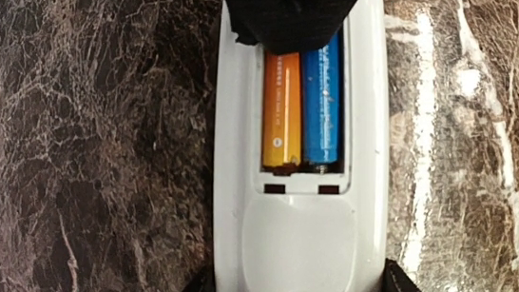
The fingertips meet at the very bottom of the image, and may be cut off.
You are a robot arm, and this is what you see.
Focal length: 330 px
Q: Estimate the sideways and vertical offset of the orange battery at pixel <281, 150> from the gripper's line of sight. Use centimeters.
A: Left: 0.5 centimeters, up: 4.3 centimeters
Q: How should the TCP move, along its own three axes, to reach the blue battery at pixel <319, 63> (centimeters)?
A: Right: 0.5 centimeters, up: 6.3 centimeters, forward: 2.0 centimeters
